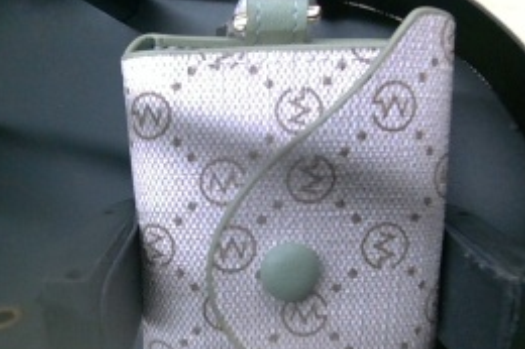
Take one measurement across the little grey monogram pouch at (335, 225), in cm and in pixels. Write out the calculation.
True size ≈ 5.6 cm
Endpoints: (140, 225), (443, 225)
Size in pixels = 443 - 140 = 303 px
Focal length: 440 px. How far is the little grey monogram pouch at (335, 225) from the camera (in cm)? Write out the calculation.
Distance = focal length * true size / size in pixels = 440 * 5.6 / 303 = 8.1 cm
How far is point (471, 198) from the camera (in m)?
0.106
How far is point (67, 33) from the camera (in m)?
0.162
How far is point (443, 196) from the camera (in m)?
0.079
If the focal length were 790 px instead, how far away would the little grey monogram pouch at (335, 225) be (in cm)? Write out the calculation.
Distance = focal length * true size / size in pixels = 790 * 5.6 / 303 = 14.6 cm
